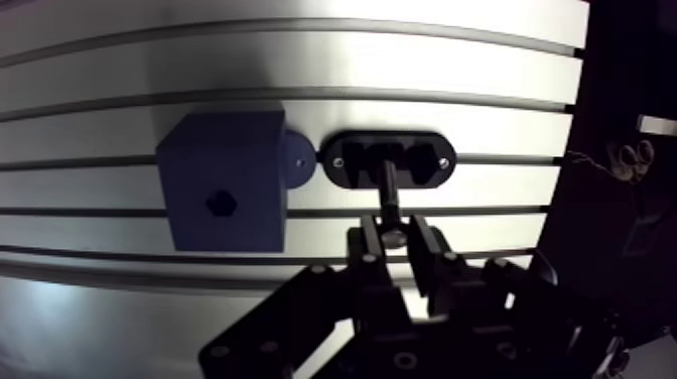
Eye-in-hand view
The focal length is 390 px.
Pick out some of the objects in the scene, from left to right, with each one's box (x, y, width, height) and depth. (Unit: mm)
1. black oval plastic holder: [319, 130, 137, 60]; 279 mm
2. scissors: [607, 140, 48, 44]; 1287 mm

